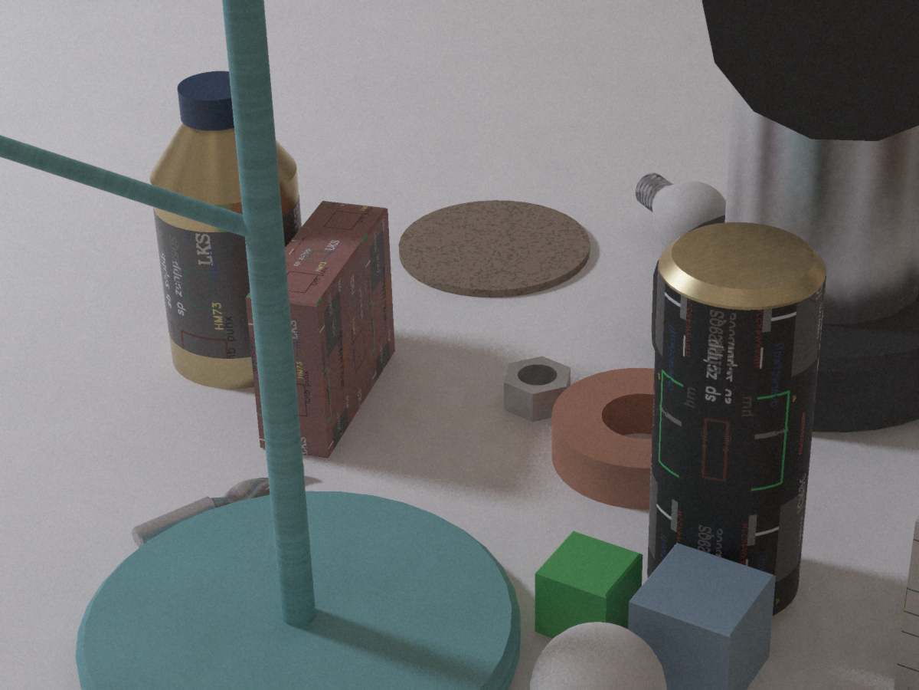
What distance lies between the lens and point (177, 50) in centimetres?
109.6

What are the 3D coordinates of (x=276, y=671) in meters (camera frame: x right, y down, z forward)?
(-0.060, 0.106, 0.593)

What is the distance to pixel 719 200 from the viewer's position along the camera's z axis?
839mm

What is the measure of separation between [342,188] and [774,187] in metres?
0.284

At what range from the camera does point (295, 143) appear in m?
0.978

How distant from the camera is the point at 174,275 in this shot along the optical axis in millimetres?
749

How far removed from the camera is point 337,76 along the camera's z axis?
3.465 feet

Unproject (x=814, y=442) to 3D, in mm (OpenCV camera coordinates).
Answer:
(141, 39, 723)

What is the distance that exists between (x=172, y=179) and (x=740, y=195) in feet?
0.750

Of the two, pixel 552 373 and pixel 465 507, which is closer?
pixel 465 507

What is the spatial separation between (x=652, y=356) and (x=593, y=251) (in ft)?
0.323

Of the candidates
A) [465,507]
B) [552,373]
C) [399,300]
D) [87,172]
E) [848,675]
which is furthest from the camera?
[399,300]

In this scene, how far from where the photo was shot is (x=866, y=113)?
0.665 m

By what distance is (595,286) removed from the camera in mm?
836

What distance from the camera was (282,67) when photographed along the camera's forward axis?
3.511 feet

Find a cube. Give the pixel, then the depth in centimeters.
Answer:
(585, 585), 60.6 centimeters

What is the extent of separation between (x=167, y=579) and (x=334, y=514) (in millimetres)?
67

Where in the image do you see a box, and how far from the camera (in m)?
(335,318), 0.708 m

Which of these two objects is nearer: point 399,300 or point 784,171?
point 784,171
